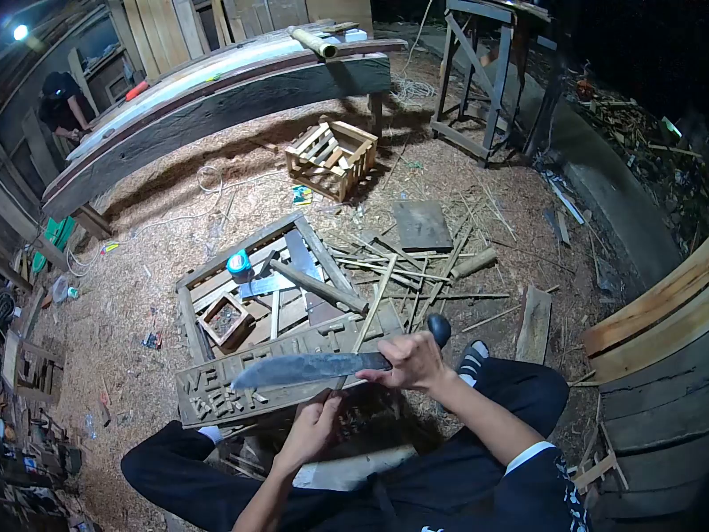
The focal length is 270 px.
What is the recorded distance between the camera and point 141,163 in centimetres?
89.8

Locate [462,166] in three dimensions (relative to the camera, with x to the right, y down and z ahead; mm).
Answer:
(567, -518, 1285)

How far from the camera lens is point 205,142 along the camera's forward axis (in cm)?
131.0

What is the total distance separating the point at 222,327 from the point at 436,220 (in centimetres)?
88.8

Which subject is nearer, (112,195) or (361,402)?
(361,402)

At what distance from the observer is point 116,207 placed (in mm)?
1224

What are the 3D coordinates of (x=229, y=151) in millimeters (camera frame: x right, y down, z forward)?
(-639, -604, 1225)

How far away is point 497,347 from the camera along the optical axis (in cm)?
86.3

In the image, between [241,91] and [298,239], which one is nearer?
[298,239]

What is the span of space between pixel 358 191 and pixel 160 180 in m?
1.173

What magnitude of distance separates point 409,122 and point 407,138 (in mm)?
163

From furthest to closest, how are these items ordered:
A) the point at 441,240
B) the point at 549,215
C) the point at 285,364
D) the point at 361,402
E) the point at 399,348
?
1. the point at 549,215
2. the point at 441,240
3. the point at 361,402
4. the point at 399,348
5. the point at 285,364

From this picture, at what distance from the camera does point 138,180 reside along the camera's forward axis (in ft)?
4.140

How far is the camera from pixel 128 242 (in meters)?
1.206

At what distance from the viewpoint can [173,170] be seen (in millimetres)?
1263

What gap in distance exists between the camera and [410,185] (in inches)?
48.65

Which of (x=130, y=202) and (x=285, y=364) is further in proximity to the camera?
(x=130, y=202)

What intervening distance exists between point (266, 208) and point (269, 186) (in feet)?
0.466

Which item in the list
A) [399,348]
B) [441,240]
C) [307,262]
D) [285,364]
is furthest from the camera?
[441,240]

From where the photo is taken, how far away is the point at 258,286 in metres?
0.586

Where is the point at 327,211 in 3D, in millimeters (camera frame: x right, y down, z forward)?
(-117, -236, 1167)

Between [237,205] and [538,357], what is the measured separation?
143.9cm

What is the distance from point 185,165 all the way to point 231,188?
39.8cm
